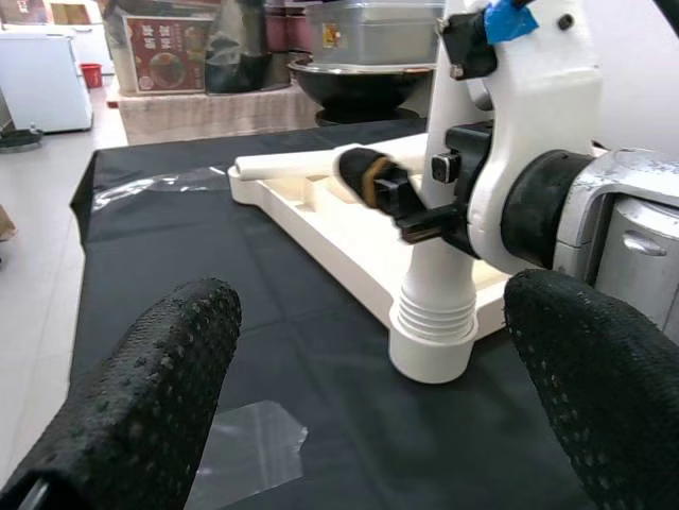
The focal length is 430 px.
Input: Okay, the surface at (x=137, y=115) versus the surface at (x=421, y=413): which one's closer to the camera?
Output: the surface at (x=421, y=413)
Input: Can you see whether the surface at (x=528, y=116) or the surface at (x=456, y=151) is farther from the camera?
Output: the surface at (x=456, y=151)
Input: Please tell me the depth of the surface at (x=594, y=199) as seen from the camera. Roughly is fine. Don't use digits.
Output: fourteen centimetres
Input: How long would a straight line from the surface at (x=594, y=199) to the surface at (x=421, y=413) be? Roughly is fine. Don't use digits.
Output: sixteen centimetres
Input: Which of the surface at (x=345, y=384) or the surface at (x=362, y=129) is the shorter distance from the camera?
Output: the surface at (x=345, y=384)
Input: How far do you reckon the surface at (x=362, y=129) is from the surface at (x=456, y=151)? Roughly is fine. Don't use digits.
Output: sixty-one centimetres
